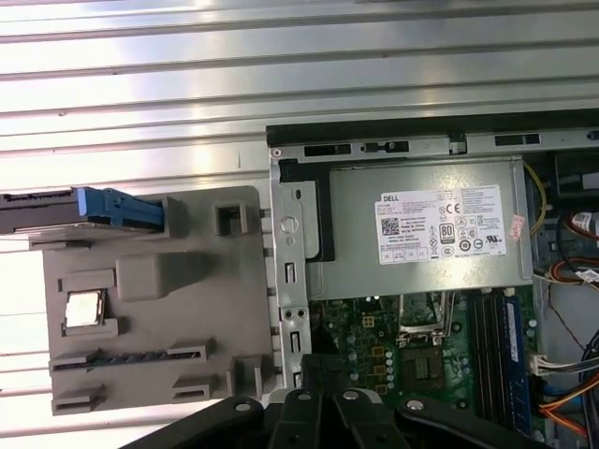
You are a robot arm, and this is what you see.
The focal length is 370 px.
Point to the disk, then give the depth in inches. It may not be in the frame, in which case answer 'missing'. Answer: x=84, y=207, 8.2 inches
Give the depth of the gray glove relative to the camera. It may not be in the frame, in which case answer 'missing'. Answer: missing
